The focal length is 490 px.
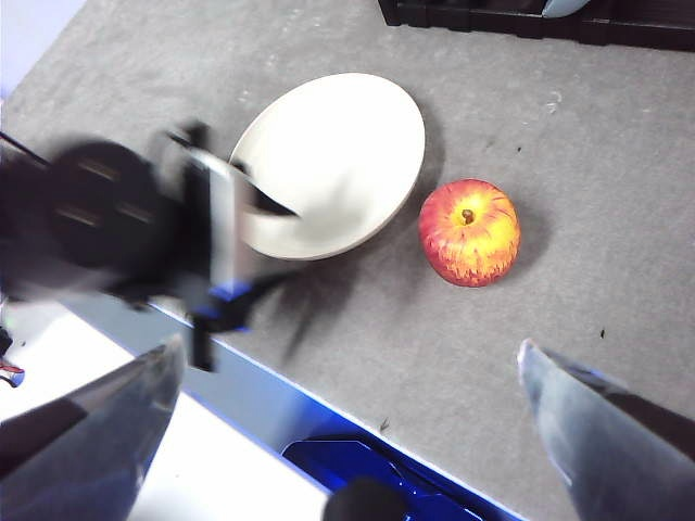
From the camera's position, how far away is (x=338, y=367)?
384 millimetres

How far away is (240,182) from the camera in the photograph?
26.0cm

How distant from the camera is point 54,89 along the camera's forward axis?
723 millimetres

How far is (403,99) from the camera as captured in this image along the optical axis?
1.459 feet

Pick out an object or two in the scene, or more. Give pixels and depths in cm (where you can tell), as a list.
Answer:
- yellow plate [338, 142]: 48.4 cm
- black plate rack [489, 14]
- red apple [469, 230]: 32.3 cm

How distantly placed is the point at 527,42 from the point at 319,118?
21.0cm

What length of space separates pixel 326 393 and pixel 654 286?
244 mm

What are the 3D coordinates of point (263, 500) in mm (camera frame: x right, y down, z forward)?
(-67, 176, 357)

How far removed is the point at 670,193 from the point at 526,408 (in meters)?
0.186

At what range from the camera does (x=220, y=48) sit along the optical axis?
2.032 feet

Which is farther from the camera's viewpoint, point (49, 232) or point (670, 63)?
point (670, 63)

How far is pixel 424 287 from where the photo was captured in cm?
38.8

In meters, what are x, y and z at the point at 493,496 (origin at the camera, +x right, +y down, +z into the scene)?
(0.087, 0.150, 0.311)

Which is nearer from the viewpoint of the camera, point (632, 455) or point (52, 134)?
point (632, 455)

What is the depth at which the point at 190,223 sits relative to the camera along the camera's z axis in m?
0.265

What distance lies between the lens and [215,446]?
1.276 ft

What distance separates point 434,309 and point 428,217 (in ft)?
0.258

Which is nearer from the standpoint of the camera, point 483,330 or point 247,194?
point 247,194
